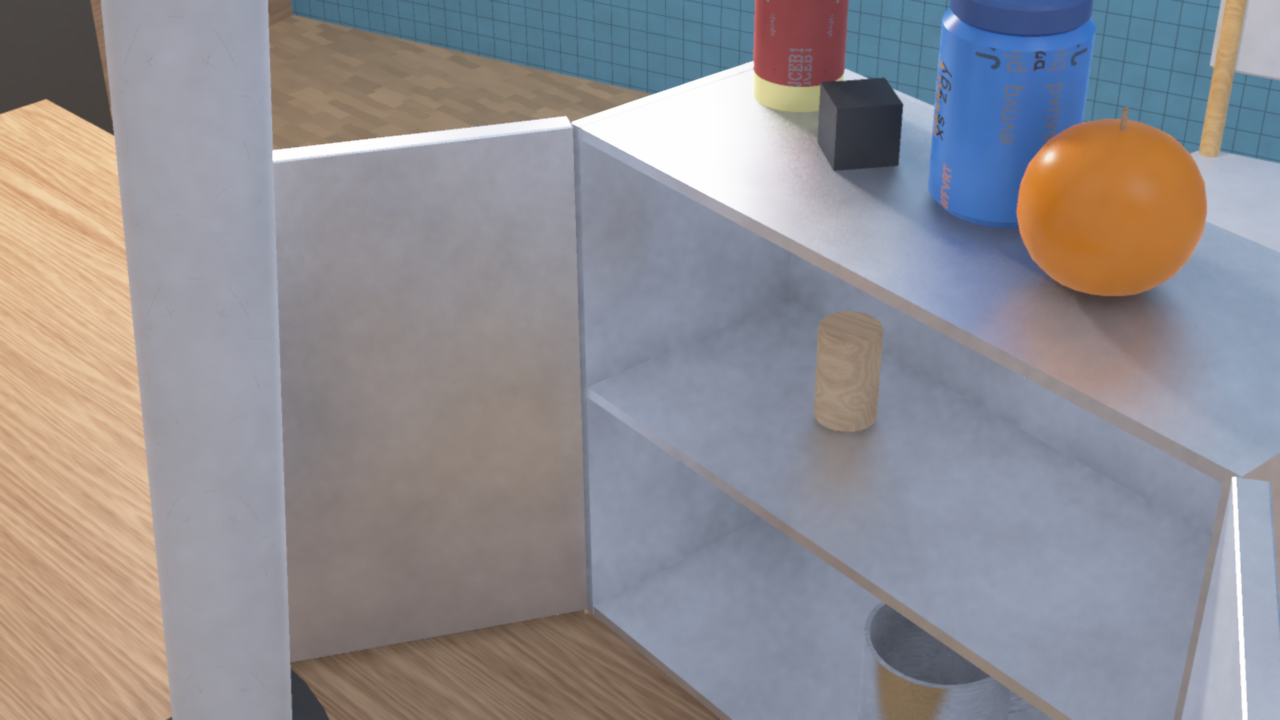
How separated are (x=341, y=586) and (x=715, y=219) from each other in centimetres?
32.0

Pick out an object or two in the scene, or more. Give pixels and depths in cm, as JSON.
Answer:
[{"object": "block", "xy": [859, 124], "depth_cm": 89.6}]

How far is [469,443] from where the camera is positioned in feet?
3.438

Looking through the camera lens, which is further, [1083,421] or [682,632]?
[682,632]

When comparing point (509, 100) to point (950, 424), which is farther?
point (509, 100)

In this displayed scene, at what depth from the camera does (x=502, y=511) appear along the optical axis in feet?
3.544

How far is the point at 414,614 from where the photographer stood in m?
1.104

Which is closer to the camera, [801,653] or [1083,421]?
[1083,421]

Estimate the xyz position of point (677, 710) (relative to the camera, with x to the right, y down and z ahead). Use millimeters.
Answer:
(23, 213, 1067)

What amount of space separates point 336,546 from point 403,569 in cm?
4.7

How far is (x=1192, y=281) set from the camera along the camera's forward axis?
80.8cm

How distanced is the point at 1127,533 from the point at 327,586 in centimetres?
47.5

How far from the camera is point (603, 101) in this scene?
3.807 meters

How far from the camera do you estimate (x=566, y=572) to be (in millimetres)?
1119

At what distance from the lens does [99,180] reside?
1.688 meters

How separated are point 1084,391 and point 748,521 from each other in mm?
497

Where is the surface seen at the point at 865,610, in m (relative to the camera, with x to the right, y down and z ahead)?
(0.145, 0.161, 1.129)

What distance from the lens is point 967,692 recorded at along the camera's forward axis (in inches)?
37.47
